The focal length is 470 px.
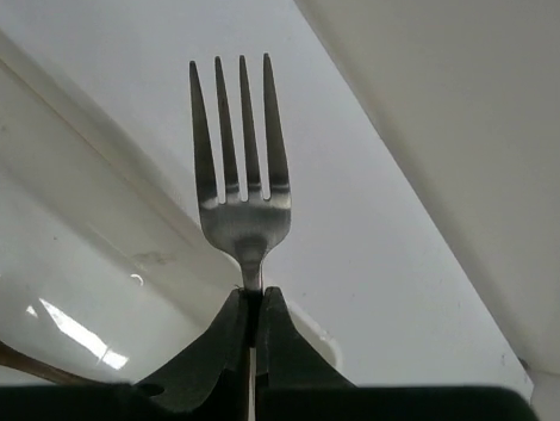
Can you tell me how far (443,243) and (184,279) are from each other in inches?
12.79

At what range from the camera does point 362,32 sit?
0.36 meters

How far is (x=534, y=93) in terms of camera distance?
32.7 cm

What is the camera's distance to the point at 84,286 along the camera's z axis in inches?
8.98

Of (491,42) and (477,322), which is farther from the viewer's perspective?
(477,322)

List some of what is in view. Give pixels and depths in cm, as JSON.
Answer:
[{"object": "silver fork", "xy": [240, 204], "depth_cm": 13.9}]

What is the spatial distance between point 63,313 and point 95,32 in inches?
5.68

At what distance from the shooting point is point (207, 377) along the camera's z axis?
0.08 m

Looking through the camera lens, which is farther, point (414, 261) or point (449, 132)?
point (414, 261)

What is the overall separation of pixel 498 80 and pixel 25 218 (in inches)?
12.15

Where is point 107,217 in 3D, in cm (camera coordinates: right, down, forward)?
(-7.6, 0.3, 20.6)

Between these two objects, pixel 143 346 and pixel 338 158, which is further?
pixel 338 158

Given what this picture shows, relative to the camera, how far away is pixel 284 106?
1.105 ft

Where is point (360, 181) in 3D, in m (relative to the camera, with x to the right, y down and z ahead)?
(0.066, -0.023, 0.388)

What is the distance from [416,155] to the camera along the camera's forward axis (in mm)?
426

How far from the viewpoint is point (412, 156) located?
1.406 ft

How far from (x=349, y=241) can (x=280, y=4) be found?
0.599 ft

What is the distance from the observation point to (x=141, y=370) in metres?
0.24
